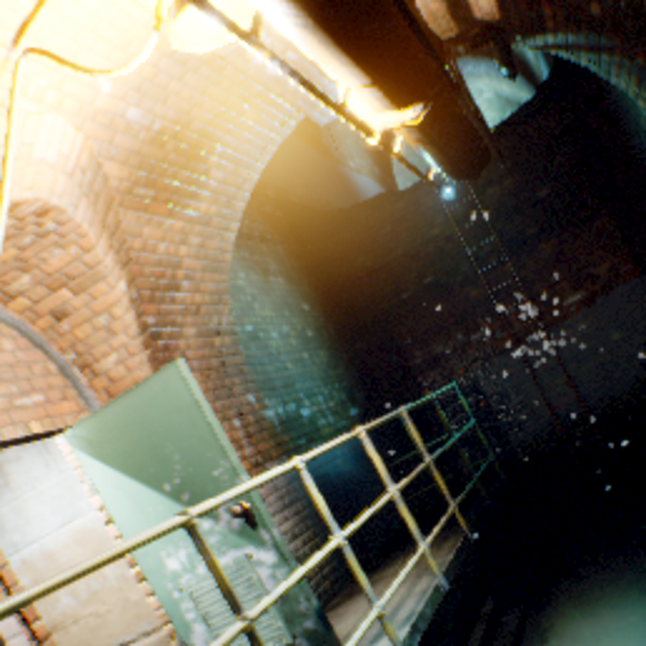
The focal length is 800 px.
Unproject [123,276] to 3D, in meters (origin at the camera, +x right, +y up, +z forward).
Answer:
(-1.29, 0.26, 6.00)

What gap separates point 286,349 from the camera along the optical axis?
943cm

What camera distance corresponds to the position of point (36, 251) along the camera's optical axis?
5.54 metres

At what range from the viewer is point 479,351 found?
11.5 metres

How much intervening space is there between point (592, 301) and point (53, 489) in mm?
7576

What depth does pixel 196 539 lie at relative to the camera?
3.40 m

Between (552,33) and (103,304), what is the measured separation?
3.82 meters

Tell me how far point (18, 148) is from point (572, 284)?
799 centimetres

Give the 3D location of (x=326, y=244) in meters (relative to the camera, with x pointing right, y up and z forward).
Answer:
(0.16, 1.06, 12.08)

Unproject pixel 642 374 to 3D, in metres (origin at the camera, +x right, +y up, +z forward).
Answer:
(4.52, -0.72, 10.70)

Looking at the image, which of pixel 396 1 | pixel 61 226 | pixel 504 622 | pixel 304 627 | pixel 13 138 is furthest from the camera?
pixel 504 622

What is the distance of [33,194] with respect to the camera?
5016mm

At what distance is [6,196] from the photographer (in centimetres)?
445

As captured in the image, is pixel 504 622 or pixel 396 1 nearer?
pixel 396 1

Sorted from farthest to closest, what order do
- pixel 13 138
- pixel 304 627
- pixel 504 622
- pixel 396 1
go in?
pixel 504 622 > pixel 304 627 > pixel 13 138 > pixel 396 1

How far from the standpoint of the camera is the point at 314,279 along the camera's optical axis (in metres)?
11.6

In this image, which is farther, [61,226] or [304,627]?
[61,226]

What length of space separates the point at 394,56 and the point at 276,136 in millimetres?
3617

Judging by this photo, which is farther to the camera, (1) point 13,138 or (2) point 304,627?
(2) point 304,627

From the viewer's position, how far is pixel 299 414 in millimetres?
8748

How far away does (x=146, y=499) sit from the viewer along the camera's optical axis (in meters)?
5.45

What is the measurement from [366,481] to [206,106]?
4.76 metres

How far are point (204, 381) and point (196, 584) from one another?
213 centimetres
